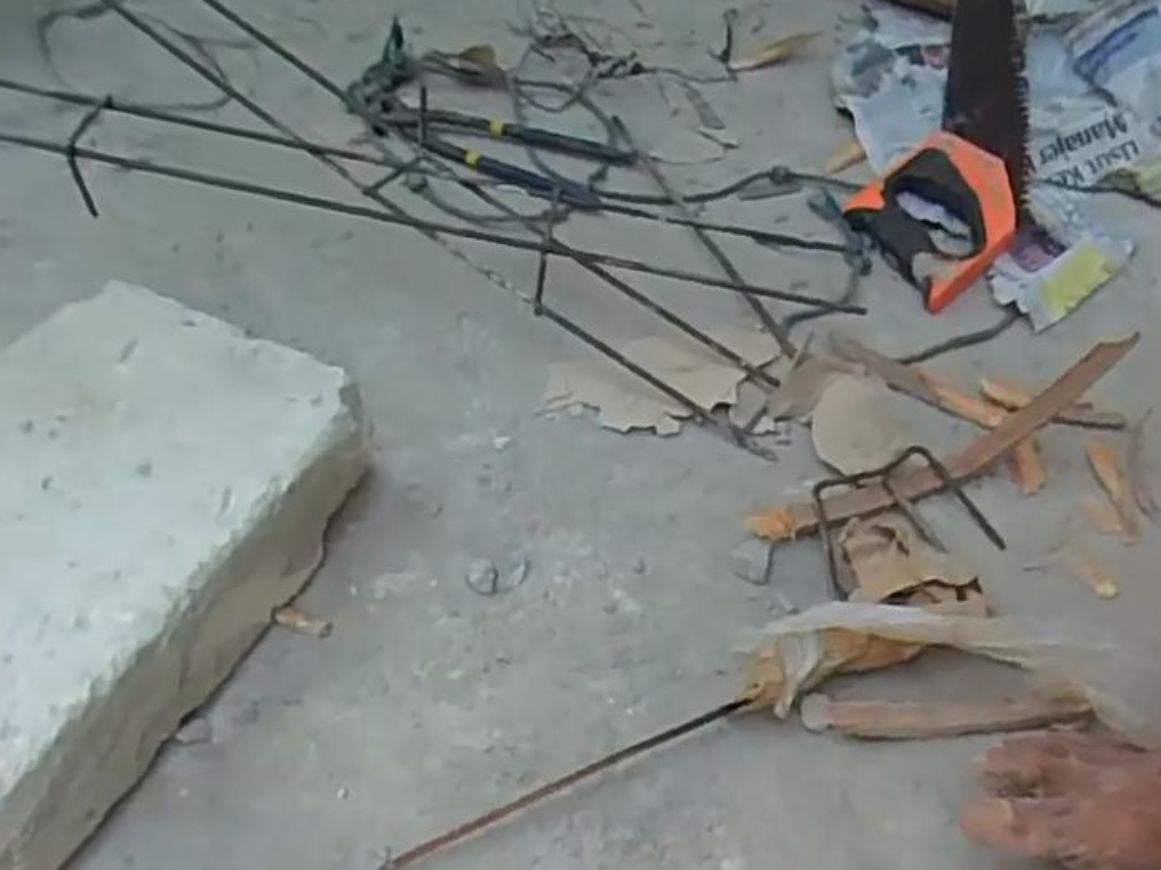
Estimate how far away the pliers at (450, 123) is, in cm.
83.8
